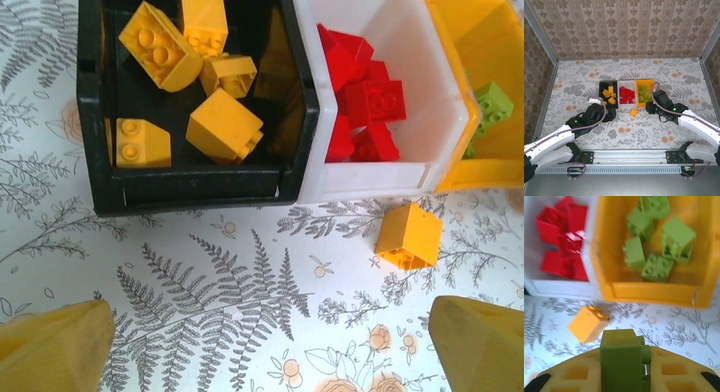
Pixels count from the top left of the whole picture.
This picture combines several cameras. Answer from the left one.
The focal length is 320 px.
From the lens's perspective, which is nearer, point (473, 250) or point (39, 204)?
point (39, 204)

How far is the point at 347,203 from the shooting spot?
260mm

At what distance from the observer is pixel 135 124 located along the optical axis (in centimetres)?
18.6

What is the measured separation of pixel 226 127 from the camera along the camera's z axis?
206 mm

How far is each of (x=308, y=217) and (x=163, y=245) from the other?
0.354 ft

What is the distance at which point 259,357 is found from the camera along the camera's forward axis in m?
0.200

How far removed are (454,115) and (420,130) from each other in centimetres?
2.9

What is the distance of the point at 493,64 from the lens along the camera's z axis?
311 mm

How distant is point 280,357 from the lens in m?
0.205

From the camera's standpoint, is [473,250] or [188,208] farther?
[473,250]

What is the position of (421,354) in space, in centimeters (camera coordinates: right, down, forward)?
(11.9, 12.0, 23.9)

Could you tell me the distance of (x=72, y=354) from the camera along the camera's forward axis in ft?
0.251

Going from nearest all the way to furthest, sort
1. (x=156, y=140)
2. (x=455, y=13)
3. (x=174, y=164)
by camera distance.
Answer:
1. (x=156, y=140)
2. (x=174, y=164)
3. (x=455, y=13)

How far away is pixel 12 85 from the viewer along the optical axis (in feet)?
0.667

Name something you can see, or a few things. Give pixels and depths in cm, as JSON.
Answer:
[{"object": "black bin", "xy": [196, 192], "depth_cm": 18.3}, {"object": "worktop", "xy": [229, 326], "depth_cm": 20.0}, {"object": "white bin", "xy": [368, 176], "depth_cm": 22.2}]

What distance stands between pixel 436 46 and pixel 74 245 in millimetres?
284

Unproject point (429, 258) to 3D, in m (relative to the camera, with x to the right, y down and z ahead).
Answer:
(0.120, 0.045, 0.231)

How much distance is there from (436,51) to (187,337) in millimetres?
265
